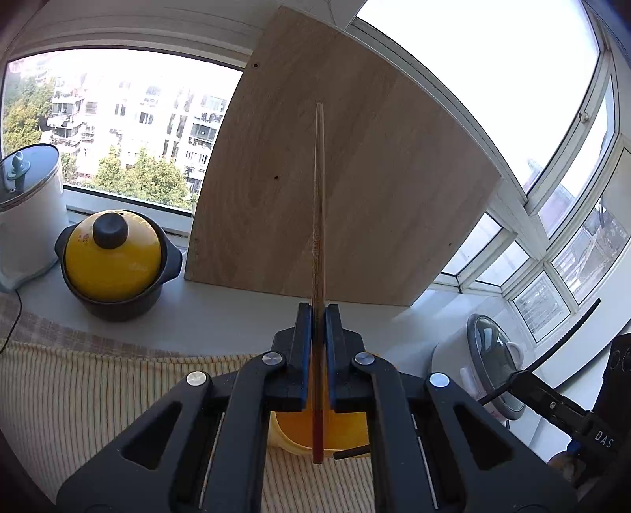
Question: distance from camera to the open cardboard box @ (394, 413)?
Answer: There isn't an open cardboard box in this view.

Question: Let me know the depth of the point at (205, 358).
Answer: 27.1 cm

Question: distance between the point at (142, 145) and the wooden board @ (355, 177)?
Answer: 34.4 cm

Question: Estimate, in the real 3D scene, the distance from the point at (166, 362) to the point at (223, 258).
Answer: 17.0 cm

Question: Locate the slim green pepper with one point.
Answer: I can't spot any slim green pepper.

Question: Where in the image can you see the yellow-lidded black pot?
Answer: (114, 264)

